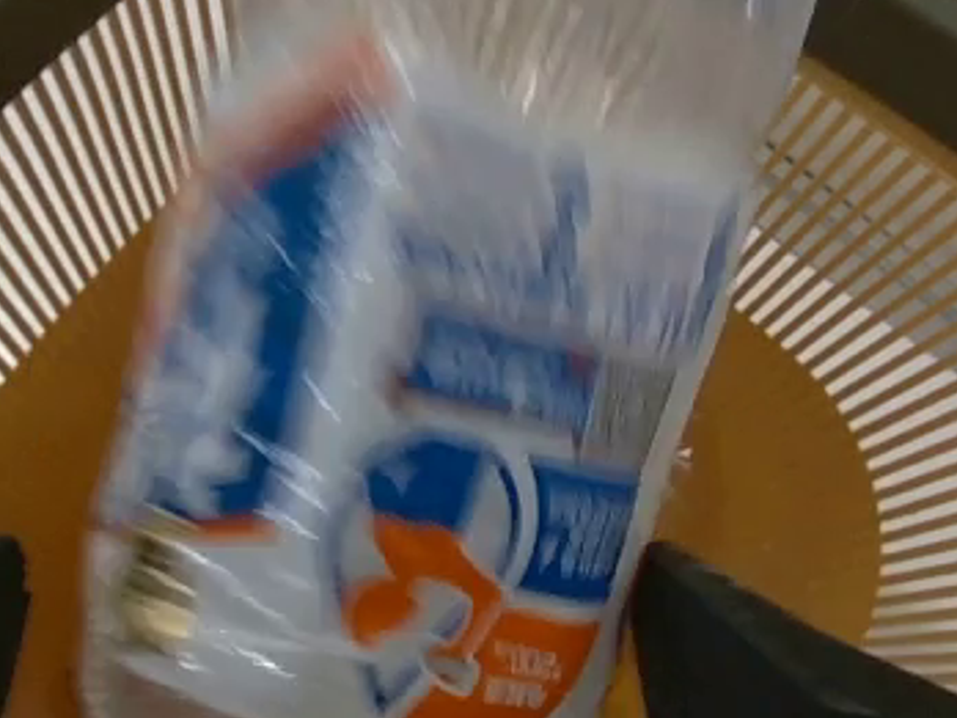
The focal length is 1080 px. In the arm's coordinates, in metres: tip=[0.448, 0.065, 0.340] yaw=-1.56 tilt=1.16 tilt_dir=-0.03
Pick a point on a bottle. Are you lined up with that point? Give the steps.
Bottle: pixel (446, 251)
Going straight down, the gripper lands at: (323, 562)
Gap right in the picture ≈ 0.011 m
Gap up in the picture ≈ 0.028 m
Picture right, in the arm's axes = (cos(yaw), sin(yaw)) = (cos(-1.56), sin(-1.56)) = (0.011, -1.000)
Picture up, in the arm's axes = (-sin(yaw), cos(yaw)) = (1.000, 0.011)
Move = gap right * picture right + gap up * picture up = 0.011 * (0.011, -1.000) + 0.028 * (1.000, 0.011) = (0.028, -0.011) m
Target = tip + move = (0.448, 0.065) + (0.028, -0.011) = (0.476, 0.054) m
Length of the move = sqrt(0.028^2 + (-0.011)^2) = 0.030 m
Lined up (within 0.02 m)? 0.030 >= 0.02, so no
